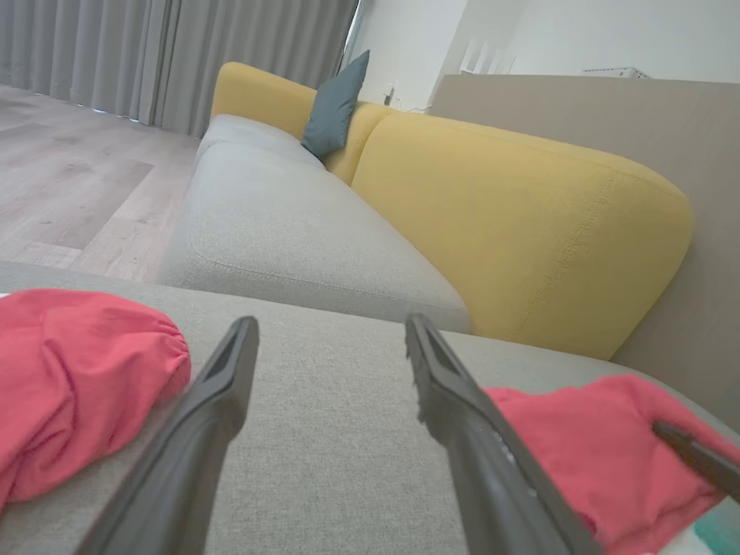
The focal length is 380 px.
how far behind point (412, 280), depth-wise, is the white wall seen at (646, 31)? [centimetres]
about 54 cm

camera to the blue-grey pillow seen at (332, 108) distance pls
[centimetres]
about 180 cm

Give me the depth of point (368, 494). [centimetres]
about 22 cm

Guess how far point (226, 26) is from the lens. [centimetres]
about 301 cm

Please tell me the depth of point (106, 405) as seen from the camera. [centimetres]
about 17 cm

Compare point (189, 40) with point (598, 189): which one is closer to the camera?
point (598, 189)

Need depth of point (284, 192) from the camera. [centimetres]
about 89 cm

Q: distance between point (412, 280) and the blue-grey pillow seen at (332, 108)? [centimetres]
about 138 cm

